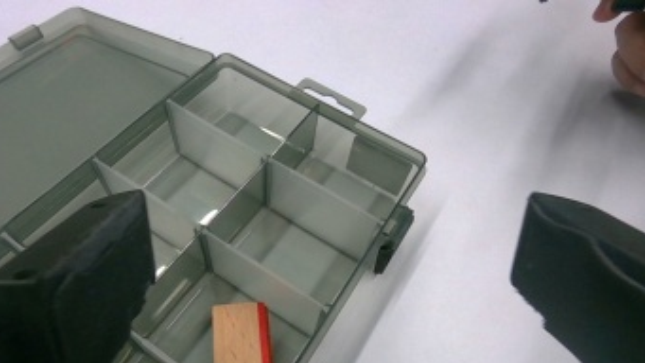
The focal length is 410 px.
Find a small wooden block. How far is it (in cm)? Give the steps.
Location: (241, 335)
Opposite edges: (215, 346), (270, 344)
Apparent size = sqrt((270 - 215)^2 + (346 - 344)^2) = 55 px
Actual size ≈ 2.3 cm
Distance from the camera = focal length * actual size / apparent size = 410 * 2.3 / 55 = 17.1 cm
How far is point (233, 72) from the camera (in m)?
0.236
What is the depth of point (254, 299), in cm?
20.1
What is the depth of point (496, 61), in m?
0.322
